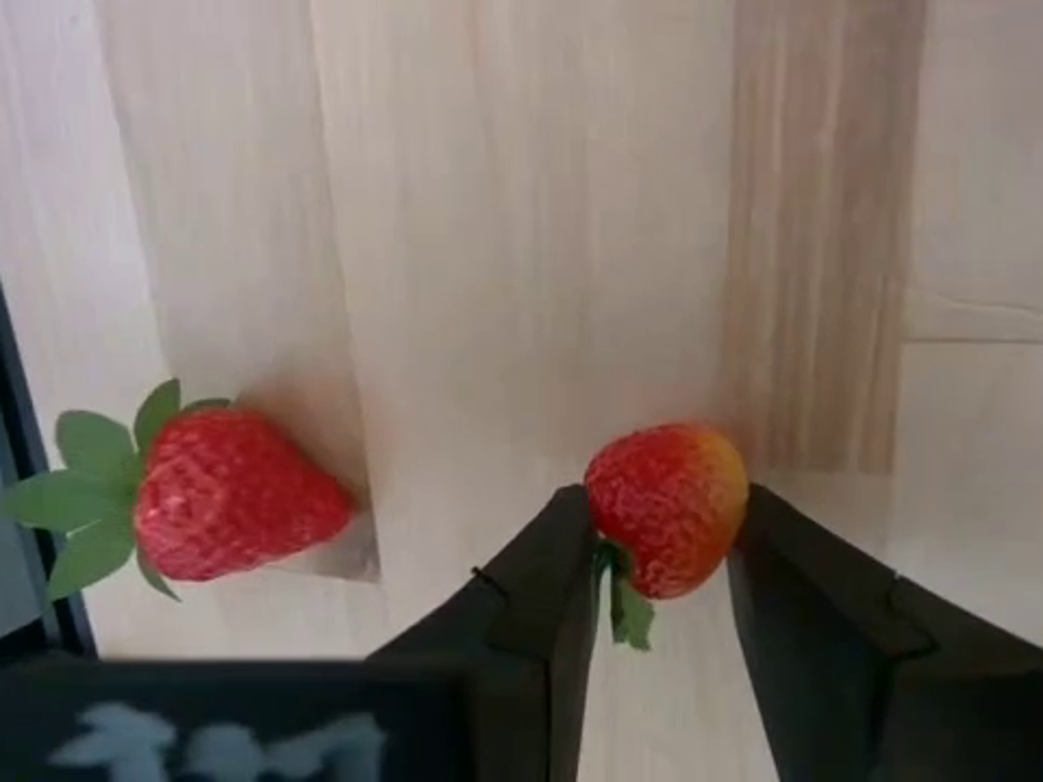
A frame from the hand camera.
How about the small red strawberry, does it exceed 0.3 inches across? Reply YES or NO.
YES.
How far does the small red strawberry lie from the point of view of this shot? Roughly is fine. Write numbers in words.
Four inches.
